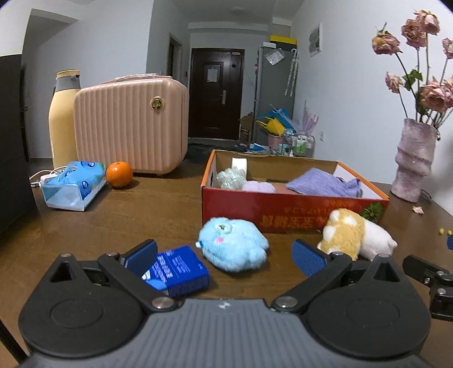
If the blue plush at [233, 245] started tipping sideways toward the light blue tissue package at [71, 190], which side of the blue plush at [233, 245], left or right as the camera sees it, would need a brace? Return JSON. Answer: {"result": "left"}
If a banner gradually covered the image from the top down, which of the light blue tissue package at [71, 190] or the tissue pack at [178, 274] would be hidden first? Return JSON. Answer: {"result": "the light blue tissue package"}
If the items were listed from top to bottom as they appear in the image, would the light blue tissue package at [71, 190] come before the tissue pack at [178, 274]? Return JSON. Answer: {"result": "yes"}
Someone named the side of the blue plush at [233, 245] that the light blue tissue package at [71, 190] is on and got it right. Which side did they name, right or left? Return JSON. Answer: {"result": "left"}
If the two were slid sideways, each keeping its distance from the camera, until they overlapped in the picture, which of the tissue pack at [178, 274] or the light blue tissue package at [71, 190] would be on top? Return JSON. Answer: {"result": "the tissue pack"}
